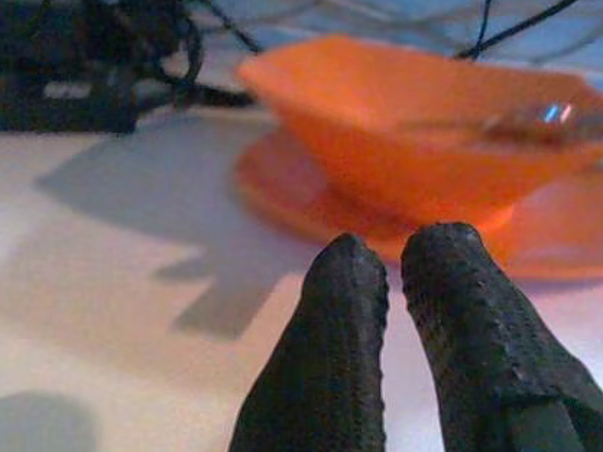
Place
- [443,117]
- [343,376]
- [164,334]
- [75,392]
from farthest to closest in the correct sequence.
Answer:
[443,117] > [164,334] > [75,392] > [343,376]

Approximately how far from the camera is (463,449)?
0.213 feet

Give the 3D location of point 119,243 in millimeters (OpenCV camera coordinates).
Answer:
(-74, 7, 247)

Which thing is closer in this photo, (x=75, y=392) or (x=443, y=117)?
(x=75, y=392)

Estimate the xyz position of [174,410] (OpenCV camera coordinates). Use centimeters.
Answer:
(-3.5, 5.1, 16.6)

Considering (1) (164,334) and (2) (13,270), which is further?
(2) (13,270)

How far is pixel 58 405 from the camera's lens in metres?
0.166

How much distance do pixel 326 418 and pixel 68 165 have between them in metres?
0.288

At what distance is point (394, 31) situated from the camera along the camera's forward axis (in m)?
0.533

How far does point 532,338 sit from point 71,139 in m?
0.332

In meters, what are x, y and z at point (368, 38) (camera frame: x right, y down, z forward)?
(0.063, -0.176, 0.542)

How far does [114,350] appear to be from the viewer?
0.187m

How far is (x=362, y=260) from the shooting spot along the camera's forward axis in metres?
0.092

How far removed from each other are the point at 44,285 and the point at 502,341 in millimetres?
191

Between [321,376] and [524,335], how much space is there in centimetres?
2.4

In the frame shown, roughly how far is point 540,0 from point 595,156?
0.349 metres

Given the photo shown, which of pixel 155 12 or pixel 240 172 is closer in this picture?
pixel 240 172

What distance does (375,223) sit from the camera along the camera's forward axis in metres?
0.257

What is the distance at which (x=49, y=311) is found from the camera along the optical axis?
0.670ft

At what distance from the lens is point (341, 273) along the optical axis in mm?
87

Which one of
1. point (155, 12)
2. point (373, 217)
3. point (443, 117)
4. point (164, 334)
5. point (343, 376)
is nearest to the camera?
point (343, 376)

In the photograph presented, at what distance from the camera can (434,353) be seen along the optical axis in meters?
0.079

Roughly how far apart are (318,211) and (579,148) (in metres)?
0.114
